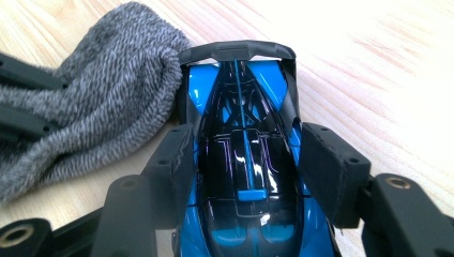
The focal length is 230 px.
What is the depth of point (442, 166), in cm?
13.1
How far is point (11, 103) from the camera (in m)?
0.116
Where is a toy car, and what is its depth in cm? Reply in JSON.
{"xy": [254, 216], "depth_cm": 8.0}
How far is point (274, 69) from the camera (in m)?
0.116
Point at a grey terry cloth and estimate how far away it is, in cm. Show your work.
Pixel: (120, 72)
Edges: (58, 68), (118, 158)
Apparent size = sqrt((118 - 58)^2 + (158 - 68)^2) = 108 px
Real size: about 6.3 cm
Depth = focal length * real size / apparent size = 230 * 6.3 / 108 = 13.4 cm
